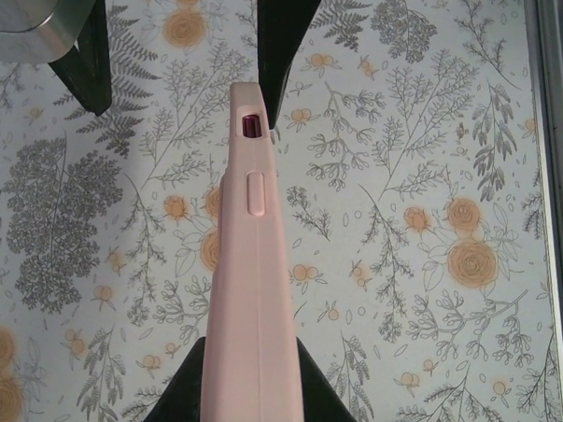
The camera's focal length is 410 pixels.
**Question:** distance from camera to the spot at 485,227?
**Answer:** ~35 centimetres

**Question:** Which one is deeper in the image, the spot at 303,49 or the spot at 18,303?
**Answer:** the spot at 303,49

**Question:** Depth of the spot at 401,91 from the viewer?
**Answer:** ~37 centimetres

**Question:** please estimate depth for the spot at 390,124
**Answer:** ~37 centimetres

**Question:** Is distance camera to the spot at 375,138 smaller than 30 centimetres?
**Answer:** no

